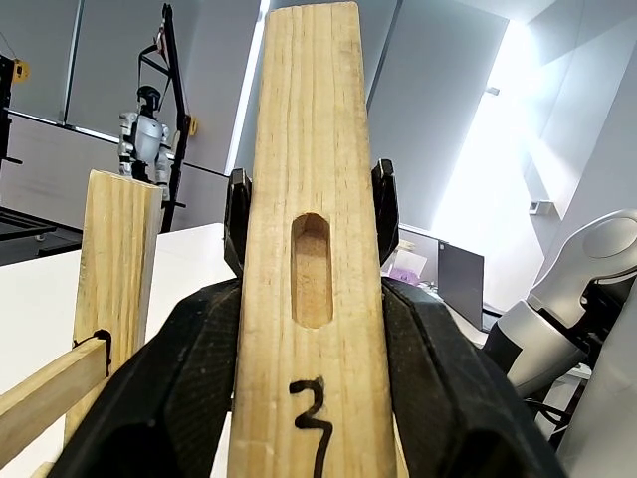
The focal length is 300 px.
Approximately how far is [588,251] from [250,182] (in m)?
0.294

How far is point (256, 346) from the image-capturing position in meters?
0.078

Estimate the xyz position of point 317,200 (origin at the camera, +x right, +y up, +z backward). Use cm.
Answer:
(0.0, 1.9, -9.4)

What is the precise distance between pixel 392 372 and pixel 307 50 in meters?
0.126

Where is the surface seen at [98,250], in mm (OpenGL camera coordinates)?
(-129, 6, -177)

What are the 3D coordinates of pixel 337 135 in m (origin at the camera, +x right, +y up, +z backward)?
(0.007, 0.044, -0.105)

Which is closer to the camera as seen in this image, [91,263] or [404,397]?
[404,397]

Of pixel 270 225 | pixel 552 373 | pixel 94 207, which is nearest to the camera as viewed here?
pixel 270 225

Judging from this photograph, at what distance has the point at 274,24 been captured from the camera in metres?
0.132

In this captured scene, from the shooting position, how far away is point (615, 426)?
0.170m

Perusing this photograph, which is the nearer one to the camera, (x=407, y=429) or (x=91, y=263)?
(x=407, y=429)

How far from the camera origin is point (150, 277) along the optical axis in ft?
0.633

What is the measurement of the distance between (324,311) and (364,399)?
0.025 meters

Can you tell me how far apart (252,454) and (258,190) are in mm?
72

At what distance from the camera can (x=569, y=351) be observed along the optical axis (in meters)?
0.260

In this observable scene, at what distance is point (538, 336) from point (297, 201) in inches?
11.12

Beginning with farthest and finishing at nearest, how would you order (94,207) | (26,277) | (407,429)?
(26,277) > (94,207) > (407,429)

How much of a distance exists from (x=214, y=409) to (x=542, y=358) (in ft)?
0.997

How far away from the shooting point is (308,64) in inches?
4.76

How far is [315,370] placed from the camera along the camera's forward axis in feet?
0.253

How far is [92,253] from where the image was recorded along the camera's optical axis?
0.177 metres

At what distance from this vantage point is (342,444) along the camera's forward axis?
0.238ft

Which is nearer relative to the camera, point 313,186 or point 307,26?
point 313,186
